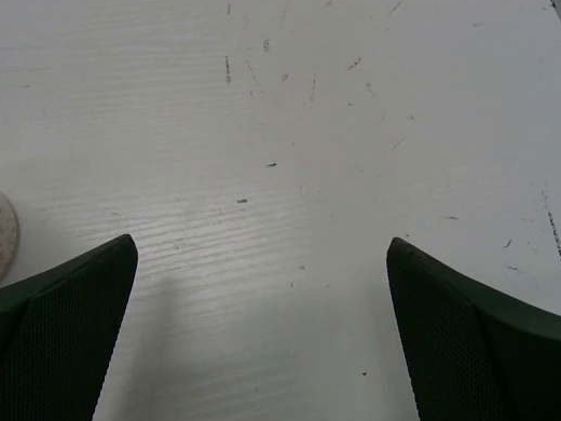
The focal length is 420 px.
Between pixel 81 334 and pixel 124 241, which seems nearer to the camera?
pixel 81 334

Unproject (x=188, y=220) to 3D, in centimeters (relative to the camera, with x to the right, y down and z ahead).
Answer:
(-4.0, 0.4, 18.2)

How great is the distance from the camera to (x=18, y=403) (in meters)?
0.085

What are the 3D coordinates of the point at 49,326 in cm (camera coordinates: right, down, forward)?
(-5.3, 2.6, 9.5)

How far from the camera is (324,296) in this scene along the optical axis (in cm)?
17.5

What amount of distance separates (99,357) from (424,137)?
6.50 inches

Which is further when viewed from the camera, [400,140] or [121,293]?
[400,140]

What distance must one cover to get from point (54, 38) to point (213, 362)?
175 mm

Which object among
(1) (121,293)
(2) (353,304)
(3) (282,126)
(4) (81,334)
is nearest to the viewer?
(4) (81,334)

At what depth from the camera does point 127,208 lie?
0.182 m

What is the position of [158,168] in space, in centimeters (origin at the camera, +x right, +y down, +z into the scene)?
(-5.5, -1.9, 18.9)

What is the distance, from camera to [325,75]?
0.691 feet

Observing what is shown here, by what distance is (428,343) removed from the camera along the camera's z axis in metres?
0.109

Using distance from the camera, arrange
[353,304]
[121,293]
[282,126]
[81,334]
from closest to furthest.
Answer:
[81,334] → [121,293] → [353,304] → [282,126]

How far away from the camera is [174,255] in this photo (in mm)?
177

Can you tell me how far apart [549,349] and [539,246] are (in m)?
0.149

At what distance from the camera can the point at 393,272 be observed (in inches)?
5.62

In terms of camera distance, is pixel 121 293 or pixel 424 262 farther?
pixel 121 293

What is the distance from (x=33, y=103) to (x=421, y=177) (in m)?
0.185

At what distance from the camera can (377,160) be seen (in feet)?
0.646

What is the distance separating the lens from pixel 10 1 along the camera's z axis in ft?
0.702

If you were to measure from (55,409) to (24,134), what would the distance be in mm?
139
